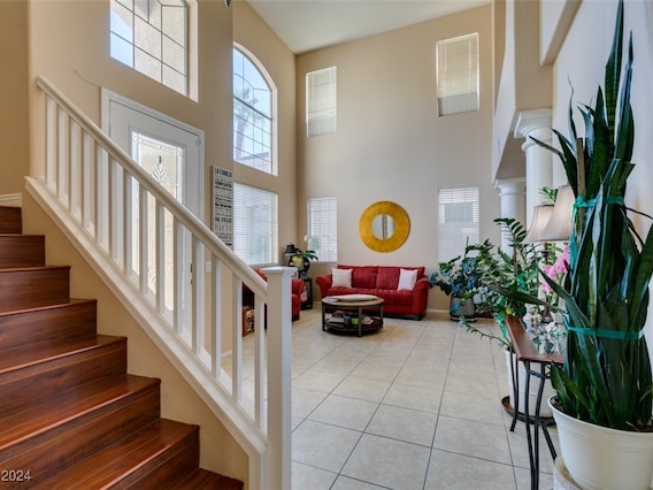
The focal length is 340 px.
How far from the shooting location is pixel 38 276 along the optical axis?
1.90m

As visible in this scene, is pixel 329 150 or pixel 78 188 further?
pixel 329 150

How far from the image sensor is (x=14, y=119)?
92.5 inches

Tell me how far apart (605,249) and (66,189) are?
290 cm

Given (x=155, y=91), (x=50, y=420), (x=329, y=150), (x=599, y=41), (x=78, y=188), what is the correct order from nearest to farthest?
(x=50, y=420), (x=599, y=41), (x=78, y=188), (x=155, y=91), (x=329, y=150)

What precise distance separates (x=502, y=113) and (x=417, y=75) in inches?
127

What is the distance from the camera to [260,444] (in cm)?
154

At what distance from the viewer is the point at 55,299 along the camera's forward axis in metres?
1.96

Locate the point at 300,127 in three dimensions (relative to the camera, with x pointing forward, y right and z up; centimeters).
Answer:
(729, -55, 251)

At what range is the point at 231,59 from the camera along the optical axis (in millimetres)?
4031

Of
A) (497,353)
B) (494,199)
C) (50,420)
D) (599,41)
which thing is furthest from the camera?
(494,199)

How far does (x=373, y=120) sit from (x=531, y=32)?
165 inches

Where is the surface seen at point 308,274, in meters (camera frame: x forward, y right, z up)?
(7.14, -0.37, -0.61)

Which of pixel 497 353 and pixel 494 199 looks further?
pixel 494 199

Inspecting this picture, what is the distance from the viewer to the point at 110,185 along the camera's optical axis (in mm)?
1929

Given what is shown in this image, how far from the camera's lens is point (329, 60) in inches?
276

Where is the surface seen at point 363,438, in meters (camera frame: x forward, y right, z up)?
(2.18, 0.24, -1.24)

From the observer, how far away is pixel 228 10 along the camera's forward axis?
13.0ft

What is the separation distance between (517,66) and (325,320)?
12.1 ft

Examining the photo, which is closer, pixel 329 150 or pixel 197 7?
pixel 197 7

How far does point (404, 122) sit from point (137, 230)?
5.14m

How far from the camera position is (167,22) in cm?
334

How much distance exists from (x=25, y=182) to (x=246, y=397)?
2.01 m
